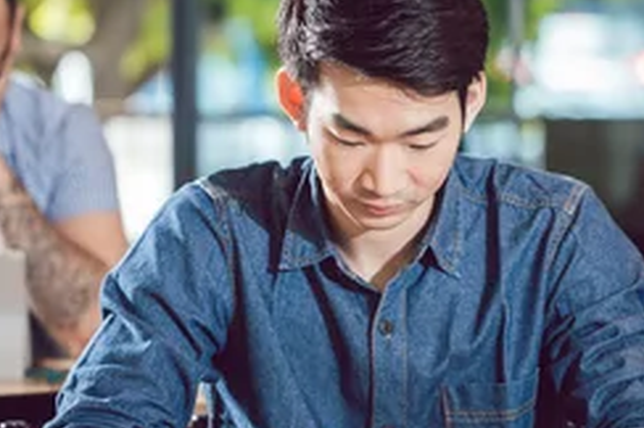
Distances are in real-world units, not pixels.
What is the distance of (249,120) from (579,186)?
266 cm

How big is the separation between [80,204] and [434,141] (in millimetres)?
1965

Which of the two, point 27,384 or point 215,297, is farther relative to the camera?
point 27,384

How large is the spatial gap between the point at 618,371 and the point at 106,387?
54 centimetres

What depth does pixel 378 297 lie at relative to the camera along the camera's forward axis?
105 inches

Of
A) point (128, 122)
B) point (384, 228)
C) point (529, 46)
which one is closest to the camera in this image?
point (384, 228)

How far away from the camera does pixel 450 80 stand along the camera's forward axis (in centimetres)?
246

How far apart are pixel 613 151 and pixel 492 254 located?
8.76 ft

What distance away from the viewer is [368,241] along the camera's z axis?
8.77ft

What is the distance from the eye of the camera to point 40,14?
40.3 feet

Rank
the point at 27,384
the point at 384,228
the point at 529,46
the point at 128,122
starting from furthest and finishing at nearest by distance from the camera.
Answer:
the point at 128,122
the point at 529,46
the point at 27,384
the point at 384,228

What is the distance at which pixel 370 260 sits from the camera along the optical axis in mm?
2678

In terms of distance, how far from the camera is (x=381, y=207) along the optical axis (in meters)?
2.54

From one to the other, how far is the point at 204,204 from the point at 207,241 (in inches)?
1.8

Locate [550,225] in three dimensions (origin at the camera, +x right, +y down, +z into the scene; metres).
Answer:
(0.25, 0.01, 2.68)

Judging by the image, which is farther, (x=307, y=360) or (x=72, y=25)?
(x=72, y=25)

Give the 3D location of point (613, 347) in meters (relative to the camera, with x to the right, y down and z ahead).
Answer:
(0.31, 0.14, 2.62)

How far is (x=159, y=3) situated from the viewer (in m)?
12.1

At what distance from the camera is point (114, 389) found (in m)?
2.56

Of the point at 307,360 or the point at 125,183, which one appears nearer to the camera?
the point at 307,360

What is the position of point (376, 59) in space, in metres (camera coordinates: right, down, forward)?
(0.05, -0.16, 2.45)

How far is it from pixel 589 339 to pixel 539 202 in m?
0.17

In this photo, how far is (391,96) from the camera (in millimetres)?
2462
